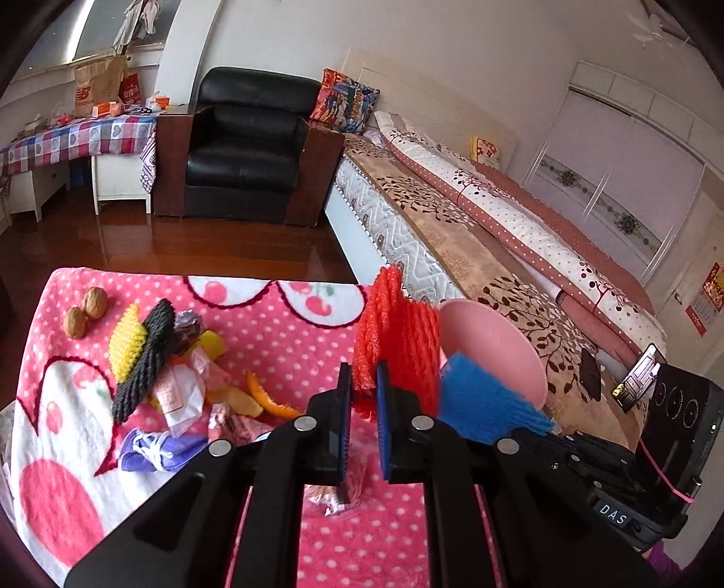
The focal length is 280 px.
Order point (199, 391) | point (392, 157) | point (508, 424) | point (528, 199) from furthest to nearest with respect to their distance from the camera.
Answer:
point (528, 199) → point (392, 157) → point (199, 391) → point (508, 424)

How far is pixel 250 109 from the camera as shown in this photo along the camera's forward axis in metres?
1.255

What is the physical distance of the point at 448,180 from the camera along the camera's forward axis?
97.3cm

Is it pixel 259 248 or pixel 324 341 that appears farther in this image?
pixel 259 248

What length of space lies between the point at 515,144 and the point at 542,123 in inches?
20.70

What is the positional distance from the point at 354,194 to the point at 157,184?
0.952 meters

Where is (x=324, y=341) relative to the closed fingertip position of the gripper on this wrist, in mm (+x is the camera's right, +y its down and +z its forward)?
(-45, 16, 193)

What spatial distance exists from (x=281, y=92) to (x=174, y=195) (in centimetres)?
86.6

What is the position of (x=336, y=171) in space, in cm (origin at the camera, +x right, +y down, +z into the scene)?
(-13.6, -64.2, 131.2)

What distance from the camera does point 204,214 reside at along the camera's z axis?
3.833 feet

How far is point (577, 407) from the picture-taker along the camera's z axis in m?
0.361

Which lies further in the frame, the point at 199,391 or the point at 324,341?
the point at 324,341

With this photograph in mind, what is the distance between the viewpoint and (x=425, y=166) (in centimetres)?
108.4

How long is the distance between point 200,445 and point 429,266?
660 mm

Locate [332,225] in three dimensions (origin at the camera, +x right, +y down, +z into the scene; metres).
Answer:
(-0.150, -0.361, 1.343)

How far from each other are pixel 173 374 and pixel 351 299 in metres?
0.254

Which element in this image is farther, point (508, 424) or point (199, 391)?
point (199, 391)

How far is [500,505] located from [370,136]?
1.816m

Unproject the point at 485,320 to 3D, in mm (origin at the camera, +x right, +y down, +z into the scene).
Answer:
(217, 41, 459)

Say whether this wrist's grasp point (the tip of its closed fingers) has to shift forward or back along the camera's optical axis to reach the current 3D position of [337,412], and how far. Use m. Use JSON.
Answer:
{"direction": "back", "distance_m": 0.044}

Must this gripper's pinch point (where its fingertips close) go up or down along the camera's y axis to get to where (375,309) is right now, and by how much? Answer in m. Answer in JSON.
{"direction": "up", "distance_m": 0.029}

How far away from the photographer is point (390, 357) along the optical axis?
0.134 metres

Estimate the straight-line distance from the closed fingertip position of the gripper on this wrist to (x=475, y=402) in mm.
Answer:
71

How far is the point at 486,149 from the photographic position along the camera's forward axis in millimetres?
1929

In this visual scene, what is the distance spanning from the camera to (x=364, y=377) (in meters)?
0.116

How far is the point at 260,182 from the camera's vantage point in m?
1.154

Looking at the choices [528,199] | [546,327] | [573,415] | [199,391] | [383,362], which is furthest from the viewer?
[528,199]
